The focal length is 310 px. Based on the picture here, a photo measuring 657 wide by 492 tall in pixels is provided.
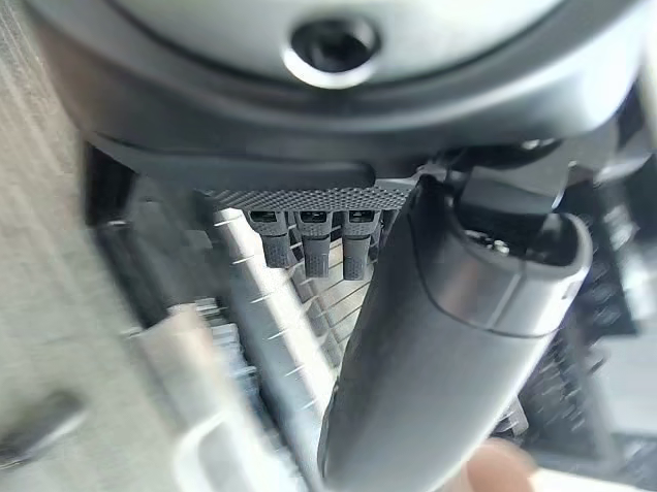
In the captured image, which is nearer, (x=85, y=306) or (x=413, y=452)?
(x=413, y=452)

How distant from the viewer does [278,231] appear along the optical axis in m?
0.13

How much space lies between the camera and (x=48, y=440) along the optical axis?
532 millimetres

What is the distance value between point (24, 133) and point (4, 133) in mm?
29

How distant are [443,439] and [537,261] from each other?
0.05 m

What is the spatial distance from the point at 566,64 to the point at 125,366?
0.73 metres

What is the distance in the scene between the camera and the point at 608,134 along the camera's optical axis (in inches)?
2.20

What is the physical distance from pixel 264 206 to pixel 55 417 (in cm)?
70.0

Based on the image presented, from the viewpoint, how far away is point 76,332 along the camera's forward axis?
1.887 ft

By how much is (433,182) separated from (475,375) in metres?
0.04

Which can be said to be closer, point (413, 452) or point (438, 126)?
point (438, 126)

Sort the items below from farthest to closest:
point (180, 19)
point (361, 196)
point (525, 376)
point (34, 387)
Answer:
point (34, 387), point (361, 196), point (525, 376), point (180, 19)

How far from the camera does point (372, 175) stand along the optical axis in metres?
0.07

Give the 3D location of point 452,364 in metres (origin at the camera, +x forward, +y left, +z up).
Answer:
(0.063, -0.026, -0.025)

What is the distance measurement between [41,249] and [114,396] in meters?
0.29

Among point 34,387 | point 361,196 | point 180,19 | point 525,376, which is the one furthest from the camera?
point 34,387

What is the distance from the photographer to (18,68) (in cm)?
59.7

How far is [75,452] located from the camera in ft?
1.79

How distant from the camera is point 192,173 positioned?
6.6 centimetres

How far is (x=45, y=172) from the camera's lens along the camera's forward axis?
0.59 m

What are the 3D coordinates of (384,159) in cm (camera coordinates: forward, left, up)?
(6.1, -1.1, 1.7)

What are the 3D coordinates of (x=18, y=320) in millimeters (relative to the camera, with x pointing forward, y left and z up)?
(547, 527, -127)

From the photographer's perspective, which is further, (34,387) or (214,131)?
(34,387)
